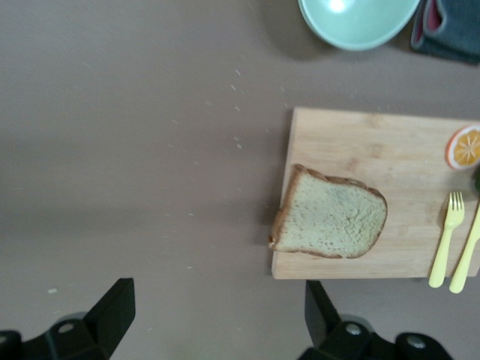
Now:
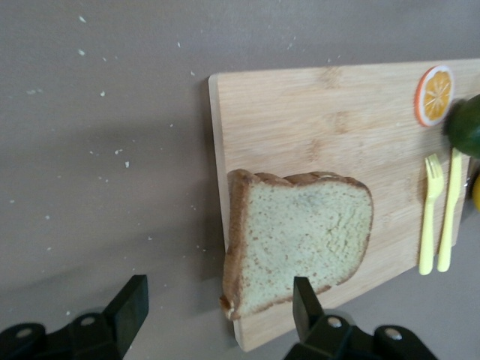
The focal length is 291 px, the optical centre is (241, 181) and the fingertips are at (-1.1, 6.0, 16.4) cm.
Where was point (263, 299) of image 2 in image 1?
[293, 245]
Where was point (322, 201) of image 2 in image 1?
[346, 197]
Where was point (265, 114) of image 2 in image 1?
[322, 135]
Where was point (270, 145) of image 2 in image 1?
[321, 154]
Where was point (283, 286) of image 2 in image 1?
[308, 242]
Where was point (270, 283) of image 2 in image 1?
[300, 237]
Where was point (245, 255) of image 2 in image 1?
[288, 213]
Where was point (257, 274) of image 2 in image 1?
[293, 228]
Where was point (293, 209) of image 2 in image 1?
[325, 196]
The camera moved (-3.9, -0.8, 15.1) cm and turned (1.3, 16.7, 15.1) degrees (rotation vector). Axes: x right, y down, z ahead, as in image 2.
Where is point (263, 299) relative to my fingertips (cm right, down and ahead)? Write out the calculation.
Same point in image 1: (293, 245)
Lens distortion: small
With the camera's turn undone = (293, 245) rotated by (-1.3, -16.7, -15.1) degrees = (224, 246)
Disparity in y = 246 - 299 = -53 px
Pixels from centre = 246 - 181 = 65 px
Depth = (focal length * move down - pixels from centre * move ahead) / disparity = (291 * (-0.8) - 65 * 15.1) / (-53) = (-232.8 - 981.5) / (-53) = -1214.3 / (-53) = 22.9 cm
Right of the camera = (x - centre x) * depth / focal length = (263 - 241) * 22.9 / 291 = 1.7 cm
Down from the camera = (y - centre y) * depth / focal length = (299 - 181) * 22.9 / 291 = 9.3 cm
From the fingertips = (right, down, depth) - fingertips = (1.7, 9.3, 22.9) - (-1.1, 6.0, 16.4) = (2.8, 3.3, 6.5) cm
If I closed now, would that point be between the fingertips? no
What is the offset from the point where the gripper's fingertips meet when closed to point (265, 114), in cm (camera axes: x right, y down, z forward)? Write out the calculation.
Same point in image 1: (322, 135)
Lens distortion: small
With the camera's turn undone = (322, 135) rotated by (-1.3, -16.7, -15.1) degrees = (223, 135)
Disparity in x = 223 - 265 = -42 px
Pixels from centre = 223 - 241 = -18 px
Depth = (focal length * move right - pixels from centre * move ahead) / disparity = (291 * (-3.9) - (-18) * 15.1) / (-42) = (-1134.9 - (-271.8)) / (-42) = -863.1 / (-42) = 20.6 cm
Right of the camera = (x - centre x) * depth / focal length = (265 - 241) * 20.6 / 291 = 1.7 cm
Down from the camera = (y - centre y) * depth / focal length = (114 - 181) * 20.6 / 291 = -4.7 cm
From the fingertips = (right, down, depth) - fingertips = (1.7, -4.7, 20.6) - (-1.1, 6.0, 16.4) = (2.8, -10.7, 4.2) cm
If I closed now, would that point be between the fingertips? no
